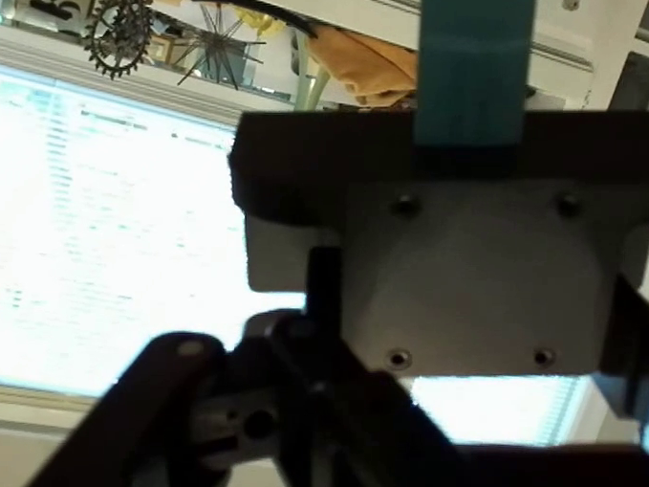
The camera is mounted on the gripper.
1. between the surface at x=113, y=419 and the blue ladle at x=479, y=7 which is further from camera
Tell me briefly.
That would be the blue ladle at x=479, y=7.
2. Work out whether the surface at x=89, y=257 or the surface at x=115, y=420 is the more distant one. Tell me briefly.
It's the surface at x=89, y=257.
3. The surface at x=84, y=155 — depth? Tell me briefly.
170 cm or so.
4. How far is the surface at x=241, y=71 from where the picture was taken? Tell me briefly.
Looks like 164 cm.
